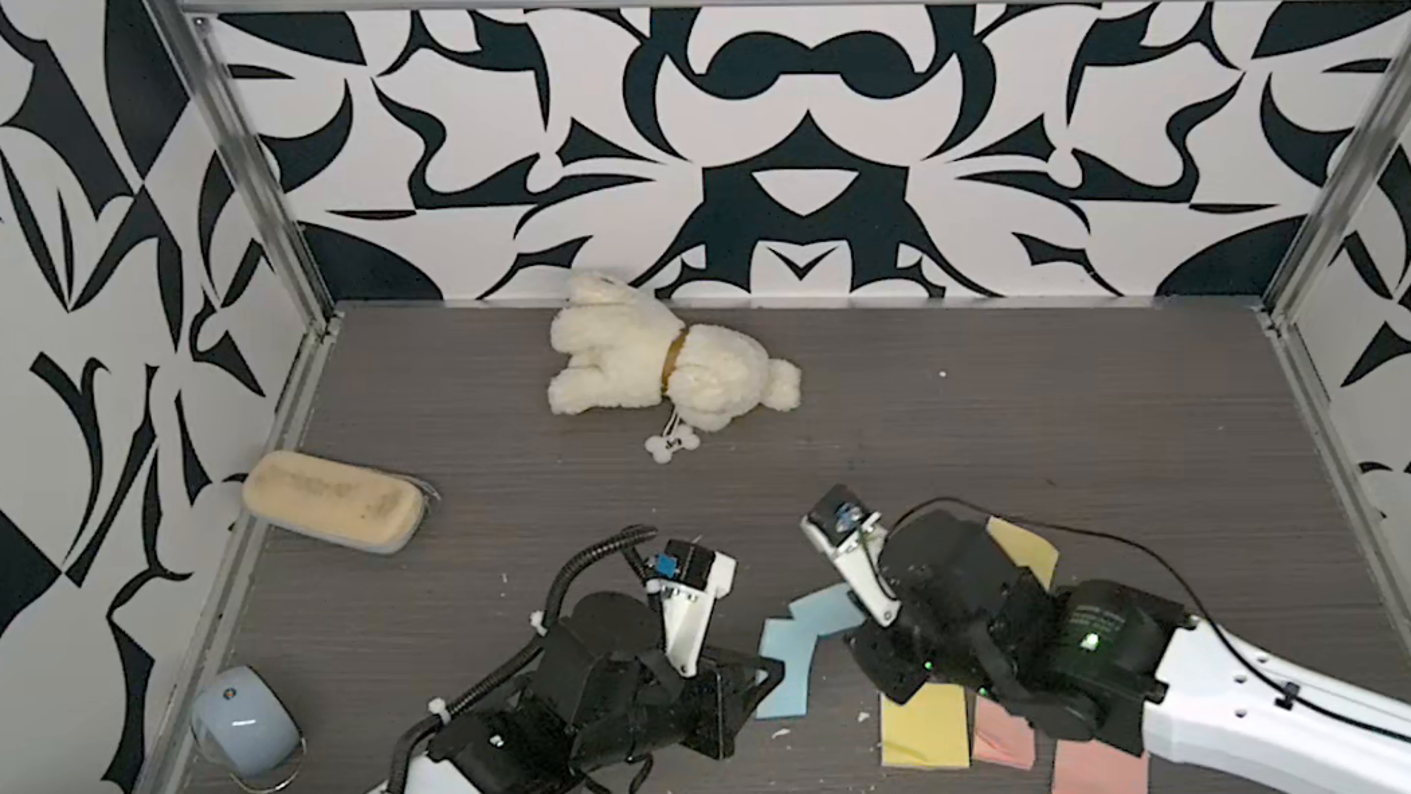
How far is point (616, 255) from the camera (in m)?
1.205
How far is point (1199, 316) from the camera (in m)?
1.235
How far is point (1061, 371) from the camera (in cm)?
119.3
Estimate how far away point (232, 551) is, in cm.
107.0
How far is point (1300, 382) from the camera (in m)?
1.215
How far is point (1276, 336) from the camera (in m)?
1.241
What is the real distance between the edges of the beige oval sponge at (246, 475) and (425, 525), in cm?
18.9
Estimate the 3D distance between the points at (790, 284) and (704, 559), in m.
0.583
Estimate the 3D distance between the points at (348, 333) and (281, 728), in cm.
51.9
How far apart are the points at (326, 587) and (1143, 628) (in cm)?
77.3
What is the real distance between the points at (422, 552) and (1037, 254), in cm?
77.5
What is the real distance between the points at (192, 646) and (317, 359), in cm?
36.6
